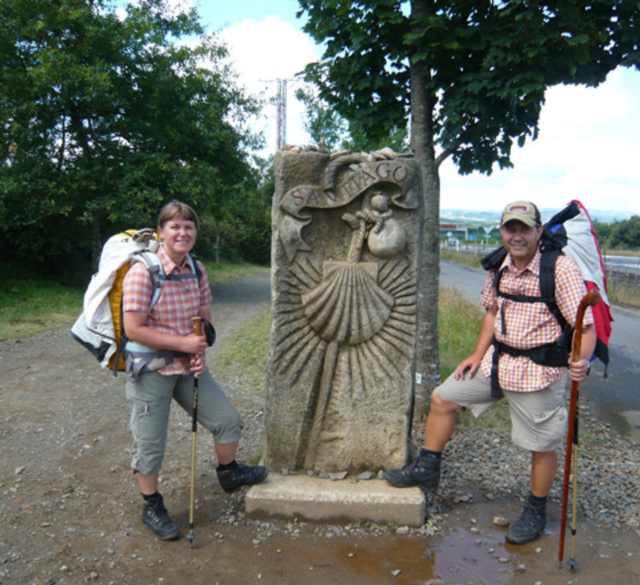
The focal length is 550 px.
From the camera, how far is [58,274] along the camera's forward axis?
1336cm

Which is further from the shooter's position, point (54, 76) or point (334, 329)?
point (54, 76)

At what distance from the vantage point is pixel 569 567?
115 inches

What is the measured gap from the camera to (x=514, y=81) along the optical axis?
397 cm

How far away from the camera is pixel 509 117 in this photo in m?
4.48

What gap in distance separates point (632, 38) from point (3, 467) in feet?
17.8

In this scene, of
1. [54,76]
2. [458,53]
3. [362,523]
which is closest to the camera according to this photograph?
[362,523]

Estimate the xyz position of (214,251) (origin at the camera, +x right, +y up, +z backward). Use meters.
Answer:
(-4.29, 1.67, -22.33)

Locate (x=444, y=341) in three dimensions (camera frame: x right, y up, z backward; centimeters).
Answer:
(188, -75, -836)

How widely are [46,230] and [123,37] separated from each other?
4.46m

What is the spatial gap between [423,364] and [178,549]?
3.00m

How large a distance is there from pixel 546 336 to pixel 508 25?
233cm

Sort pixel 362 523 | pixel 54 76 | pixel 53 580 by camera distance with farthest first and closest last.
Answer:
pixel 54 76, pixel 362 523, pixel 53 580

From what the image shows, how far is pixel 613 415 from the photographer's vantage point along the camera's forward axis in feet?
19.3

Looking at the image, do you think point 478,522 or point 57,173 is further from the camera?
point 57,173

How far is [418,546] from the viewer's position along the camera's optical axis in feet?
10.3

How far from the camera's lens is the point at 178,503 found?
11.5ft

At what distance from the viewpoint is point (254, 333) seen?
29.2ft

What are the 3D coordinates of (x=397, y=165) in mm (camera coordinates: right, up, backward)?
(471, 774, -3369)

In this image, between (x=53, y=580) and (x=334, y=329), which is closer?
(x=53, y=580)

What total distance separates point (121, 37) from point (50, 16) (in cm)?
122

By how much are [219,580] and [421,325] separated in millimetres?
3066

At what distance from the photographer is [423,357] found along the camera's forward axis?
532cm
